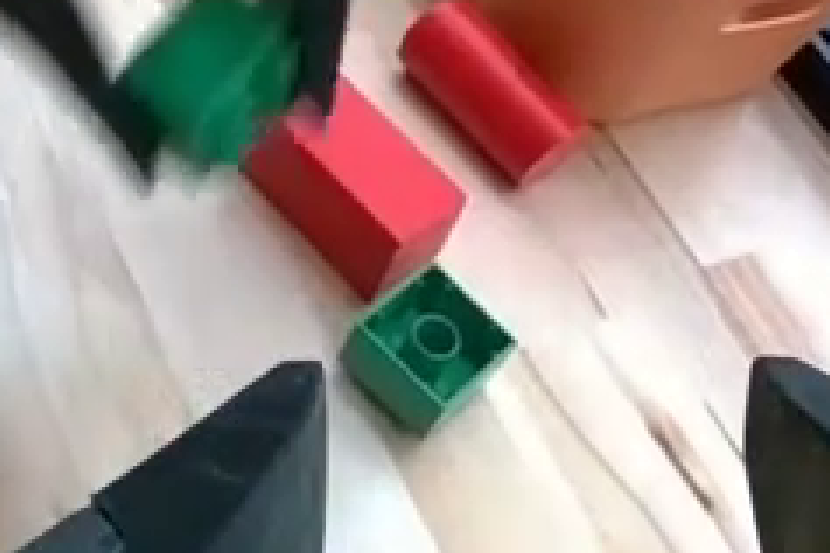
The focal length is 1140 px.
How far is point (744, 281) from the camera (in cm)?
37.3
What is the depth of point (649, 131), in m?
0.40
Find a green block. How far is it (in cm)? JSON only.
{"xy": [425, 348], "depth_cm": 30.4}
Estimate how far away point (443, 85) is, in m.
0.36
